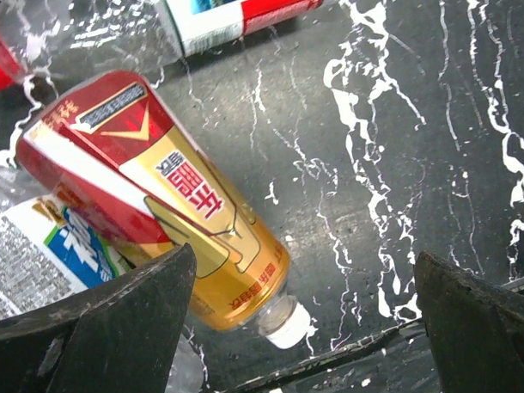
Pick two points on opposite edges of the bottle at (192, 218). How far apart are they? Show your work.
True size ≈ 18.2 cm
Edge pixels: (58, 99), (309, 323)
Size in pixels = sqrt((309 - 58)^2 + (323 - 99)^2) = 336 px
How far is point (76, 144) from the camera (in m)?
0.162
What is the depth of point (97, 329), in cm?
8.2
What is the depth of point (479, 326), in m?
0.090
